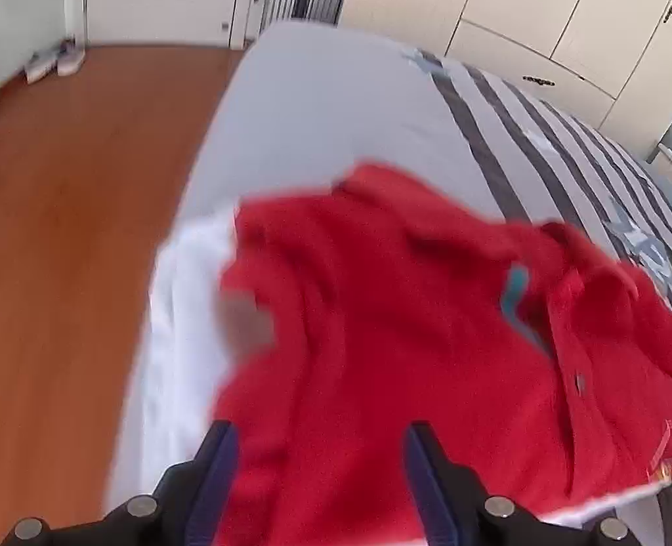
Which is further off, point (168, 142) or point (230, 196)?

point (168, 142)

Which is further off, point (562, 489) or point (35, 345)?

point (35, 345)

Which is further off, point (201, 491) or point (247, 128)?

point (247, 128)

